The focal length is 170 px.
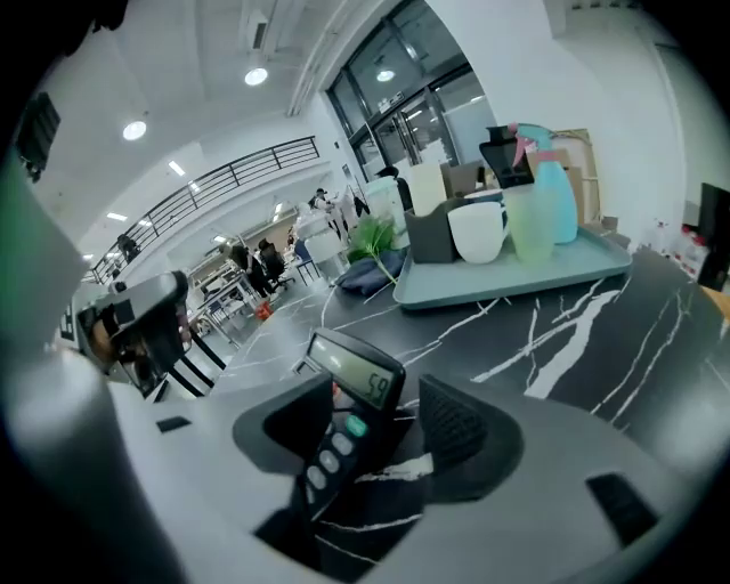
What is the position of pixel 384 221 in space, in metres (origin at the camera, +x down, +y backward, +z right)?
(-0.170, -0.411, 0.035)

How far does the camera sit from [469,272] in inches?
9.18

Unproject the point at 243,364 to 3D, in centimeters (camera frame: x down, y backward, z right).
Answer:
(14.4, -27.4, -24.7)

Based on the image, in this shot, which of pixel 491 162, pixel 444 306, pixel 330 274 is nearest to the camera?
pixel 444 306

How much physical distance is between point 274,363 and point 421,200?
0.37 metres

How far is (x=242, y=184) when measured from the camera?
3.17m

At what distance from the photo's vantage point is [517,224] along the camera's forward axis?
0.19 m

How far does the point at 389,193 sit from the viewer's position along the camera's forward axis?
390 mm

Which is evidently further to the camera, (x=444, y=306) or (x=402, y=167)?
(x=402, y=167)

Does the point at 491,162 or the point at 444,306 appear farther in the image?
the point at 491,162

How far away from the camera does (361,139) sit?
3.43 m

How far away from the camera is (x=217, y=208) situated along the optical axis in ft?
9.81

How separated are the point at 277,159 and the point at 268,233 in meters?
1.99

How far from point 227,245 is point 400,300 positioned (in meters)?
5.06

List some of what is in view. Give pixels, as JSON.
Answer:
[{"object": "calculator", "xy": [354, 373]}]

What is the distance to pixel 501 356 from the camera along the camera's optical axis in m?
0.12

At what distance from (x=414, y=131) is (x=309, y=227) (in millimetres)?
3833

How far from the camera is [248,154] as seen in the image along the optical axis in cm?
305.8
